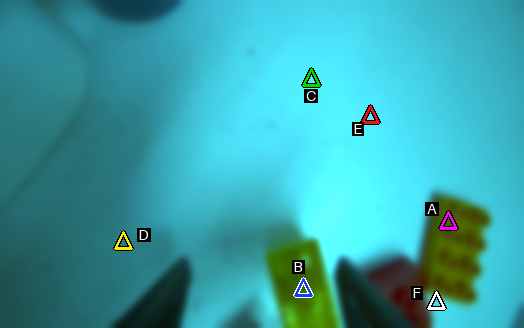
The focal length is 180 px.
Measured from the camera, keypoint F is 133 millimetres away.
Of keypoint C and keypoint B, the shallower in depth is keypoint B.
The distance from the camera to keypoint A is 127 millimetres.
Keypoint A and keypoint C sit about 132 millimetres from each other.
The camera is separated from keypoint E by 136 millimetres.
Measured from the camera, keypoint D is 119 millimetres away.
